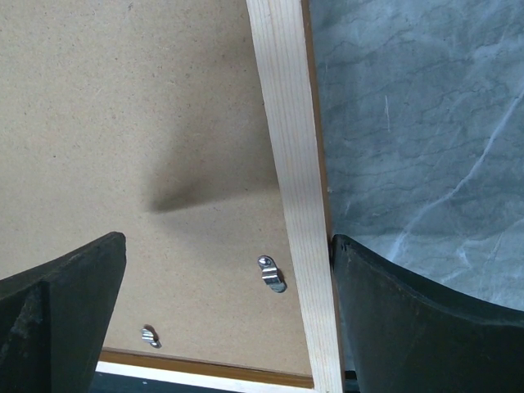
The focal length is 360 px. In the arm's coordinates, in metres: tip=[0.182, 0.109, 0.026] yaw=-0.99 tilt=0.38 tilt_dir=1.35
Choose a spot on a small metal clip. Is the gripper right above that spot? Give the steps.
Small metal clip: at (151, 339)
Where the gripper would land: (232, 227)
Gap right in the image ≈ -0.055 m
Gap up in the image ≈ -0.102 m
Image right, in the arm's axes = (cos(yaw), sin(yaw)) = (cos(-0.99), sin(-0.99)) = (0.549, -0.836)
Image up, in the arm's axes = (-sin(yaw), cos(yaw)) = (0.836, 0.549)
Move = gap right × image right + gap up × image up = -0.055 × (0.549, -0.836) + (-0.102) × (0.836, 0.549) = (-0.115, -0.010) m
Goal = tip + move = (0.182, 0.109) + (-0.115, -0.010) = (0.067, 0.099) m
Distance to move = √((-0.115)² + (-0.010)²) = 0.115 m
Lined up (within 0.02 m)? 0.115 ≥ 0.02, so no
